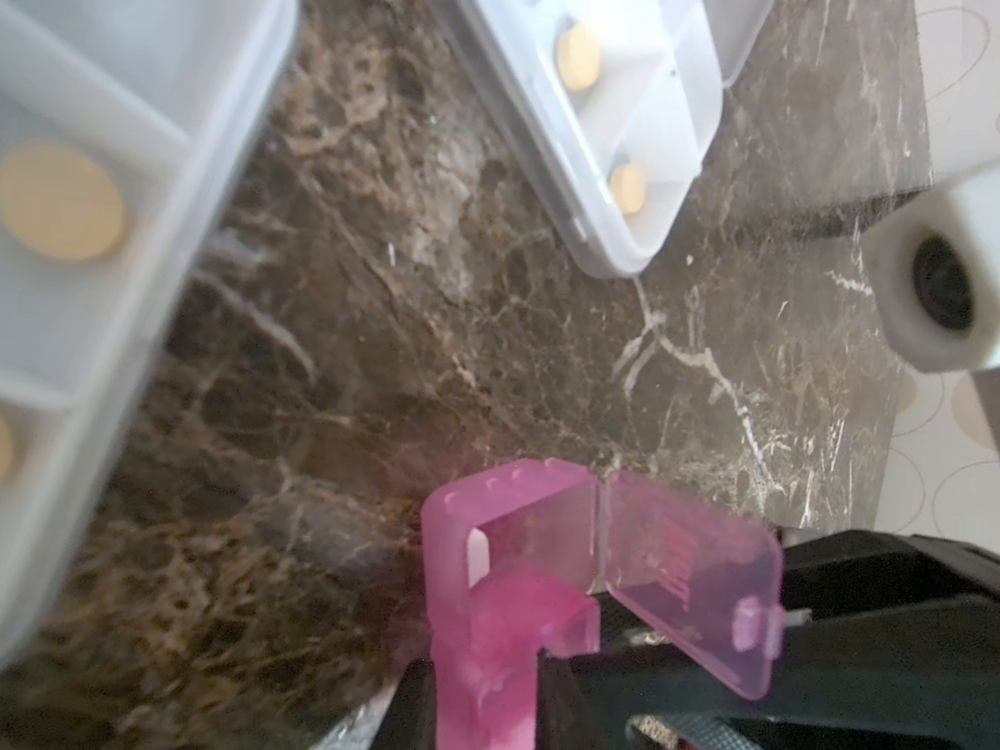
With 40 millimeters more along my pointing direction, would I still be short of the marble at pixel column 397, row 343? No.
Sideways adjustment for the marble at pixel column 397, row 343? That's 0.016 meters to the left.
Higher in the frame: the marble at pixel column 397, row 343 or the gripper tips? The marble at pixel column 397, row 343 is higher in the frame.
